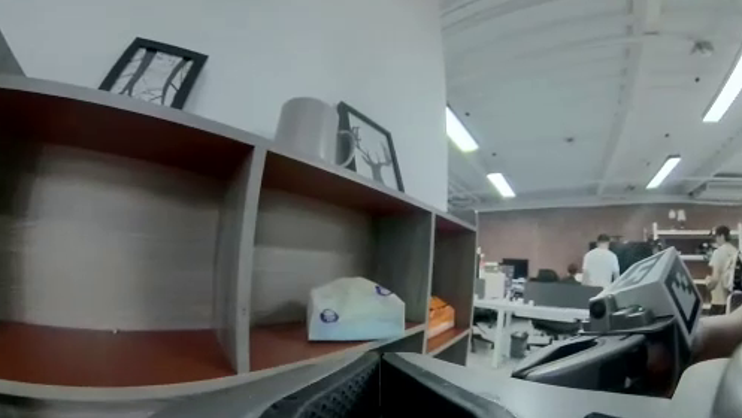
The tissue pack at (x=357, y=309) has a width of 86 millimeters.
